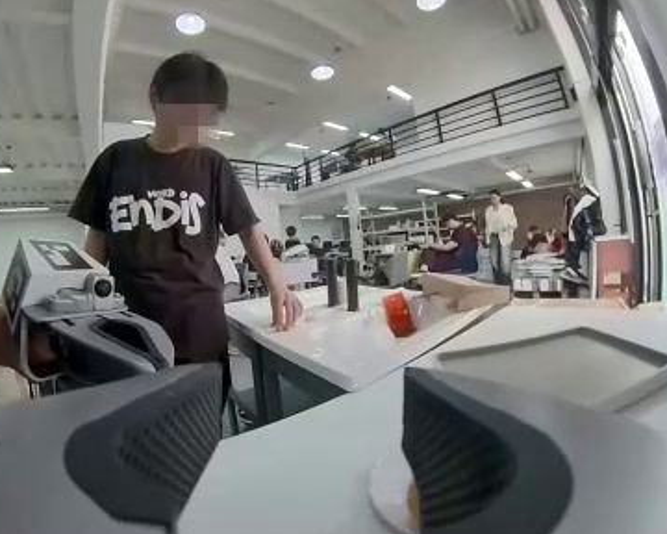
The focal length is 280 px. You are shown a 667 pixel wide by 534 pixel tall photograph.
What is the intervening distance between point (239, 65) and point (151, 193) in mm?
6571

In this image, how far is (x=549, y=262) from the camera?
307.1 centimetres

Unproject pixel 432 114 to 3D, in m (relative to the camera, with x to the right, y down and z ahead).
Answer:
(2.238, -3.252, 5.402)

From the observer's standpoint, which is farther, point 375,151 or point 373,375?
point 375,151

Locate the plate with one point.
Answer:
(388, 490)

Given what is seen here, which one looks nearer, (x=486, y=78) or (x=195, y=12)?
(x=195, y=12)

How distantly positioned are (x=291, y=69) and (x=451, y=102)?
387.2 centimetres

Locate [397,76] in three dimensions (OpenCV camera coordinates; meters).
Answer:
(1.605, -4.365, 5.578)

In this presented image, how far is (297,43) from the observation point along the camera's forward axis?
4.913m

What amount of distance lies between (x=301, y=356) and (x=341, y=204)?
7.451 meters

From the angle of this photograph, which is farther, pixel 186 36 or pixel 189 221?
pixel 186 36

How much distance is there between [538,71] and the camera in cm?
383.0

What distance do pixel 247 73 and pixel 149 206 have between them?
6.717m

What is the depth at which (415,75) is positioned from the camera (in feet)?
17.661

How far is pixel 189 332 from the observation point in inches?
31.94

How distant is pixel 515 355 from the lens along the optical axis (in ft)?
1.764

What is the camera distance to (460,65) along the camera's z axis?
477.9 centimetres

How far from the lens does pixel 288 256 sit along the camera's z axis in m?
4.328
